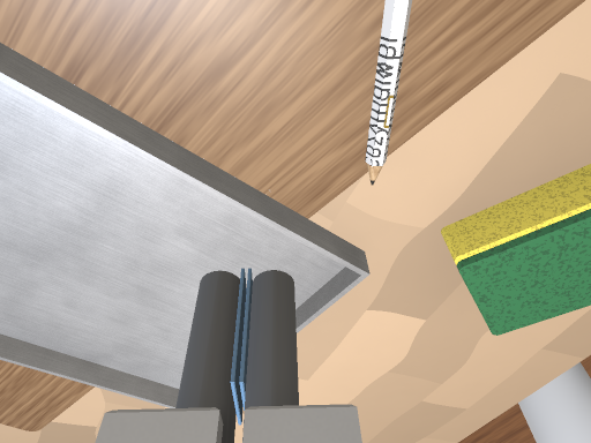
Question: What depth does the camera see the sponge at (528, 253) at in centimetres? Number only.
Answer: 18.2

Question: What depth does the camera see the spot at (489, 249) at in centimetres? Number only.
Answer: 18.6

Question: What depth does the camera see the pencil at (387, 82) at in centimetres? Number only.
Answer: 15.3

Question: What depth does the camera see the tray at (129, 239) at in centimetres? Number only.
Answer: 20.9

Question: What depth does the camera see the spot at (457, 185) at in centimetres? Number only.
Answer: 19.6

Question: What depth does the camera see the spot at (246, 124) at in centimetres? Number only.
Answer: 17.2

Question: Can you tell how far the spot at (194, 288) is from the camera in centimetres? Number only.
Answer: 23.5

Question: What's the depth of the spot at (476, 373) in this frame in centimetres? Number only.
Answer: 31.1

